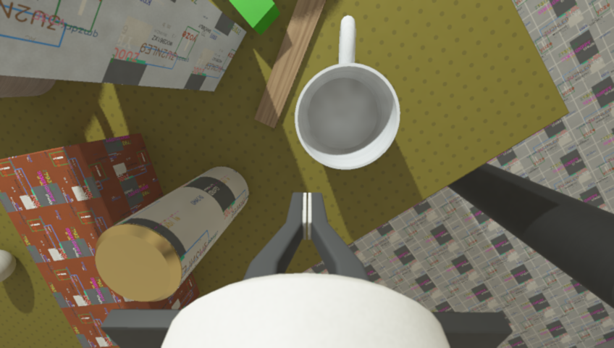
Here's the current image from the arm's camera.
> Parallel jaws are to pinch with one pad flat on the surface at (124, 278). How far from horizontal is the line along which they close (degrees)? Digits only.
90
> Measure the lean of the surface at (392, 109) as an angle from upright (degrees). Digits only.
2
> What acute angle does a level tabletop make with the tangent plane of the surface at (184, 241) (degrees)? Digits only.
90
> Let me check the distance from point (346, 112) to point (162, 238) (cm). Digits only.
18
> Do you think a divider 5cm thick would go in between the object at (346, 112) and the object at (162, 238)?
yes
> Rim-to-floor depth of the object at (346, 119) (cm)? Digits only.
6
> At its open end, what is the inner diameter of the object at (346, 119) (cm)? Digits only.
7
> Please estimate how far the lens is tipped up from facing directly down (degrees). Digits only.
17
